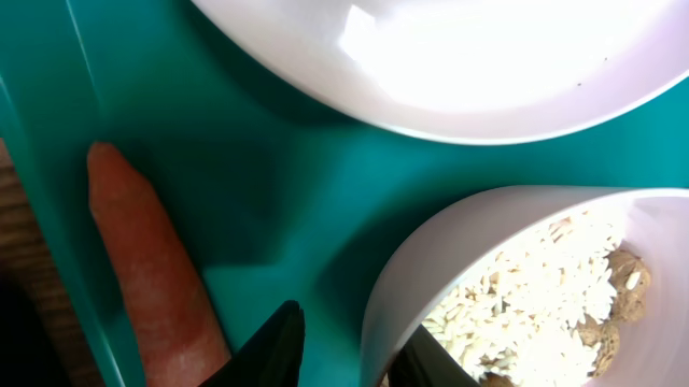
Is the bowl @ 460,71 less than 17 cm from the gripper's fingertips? Yes.
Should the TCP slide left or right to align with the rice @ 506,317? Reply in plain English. The rice @ 506,317 is positioned to the gripper's right.
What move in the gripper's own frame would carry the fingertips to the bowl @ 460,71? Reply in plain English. The hand-frame displacement from the fingertips to the bowl @ 460,71 is 0.032 m right, 0.061 m up and 0.030 m forward.
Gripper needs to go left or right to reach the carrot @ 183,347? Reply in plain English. In the photo, the carrot @ 183,347 is found to the left of the gripper.
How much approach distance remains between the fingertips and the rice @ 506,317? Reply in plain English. Along where the gripper points, the separation between its tips and the rice @ 506,317 is 0.011 m.
